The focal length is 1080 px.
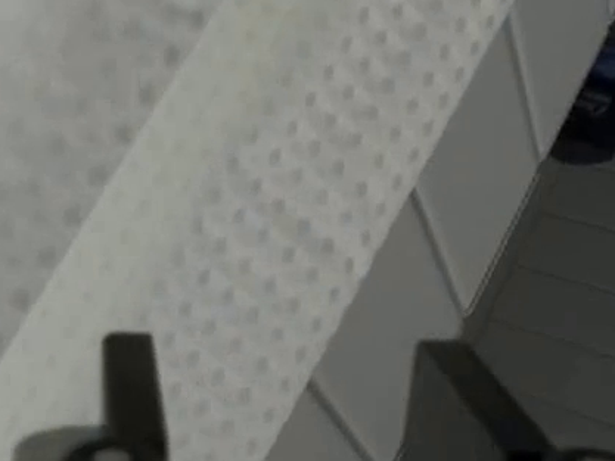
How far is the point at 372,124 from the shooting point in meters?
0.301

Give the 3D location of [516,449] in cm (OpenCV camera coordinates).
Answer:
(2.5, 2.7, 13.9)

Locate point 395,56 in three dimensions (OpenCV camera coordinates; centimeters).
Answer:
(2.2, -4.7, 30.5)

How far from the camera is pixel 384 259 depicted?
35.6cm

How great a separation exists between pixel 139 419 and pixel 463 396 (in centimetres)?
4.5

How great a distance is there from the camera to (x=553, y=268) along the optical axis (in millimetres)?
1952

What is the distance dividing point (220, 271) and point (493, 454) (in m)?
0.143

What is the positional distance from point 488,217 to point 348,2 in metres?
0.156

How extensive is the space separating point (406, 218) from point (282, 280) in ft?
0.293

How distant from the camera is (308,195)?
290mm

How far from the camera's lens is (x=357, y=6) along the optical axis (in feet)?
0.972

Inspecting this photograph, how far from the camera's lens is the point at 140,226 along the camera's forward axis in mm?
264

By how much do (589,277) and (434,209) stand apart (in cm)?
159.4

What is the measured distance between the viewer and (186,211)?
270 mm

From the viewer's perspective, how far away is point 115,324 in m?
0.259

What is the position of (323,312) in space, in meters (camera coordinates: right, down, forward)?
(0.004, 0.022, 0.296)

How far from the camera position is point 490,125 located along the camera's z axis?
1.333ft

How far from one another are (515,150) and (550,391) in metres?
1.475
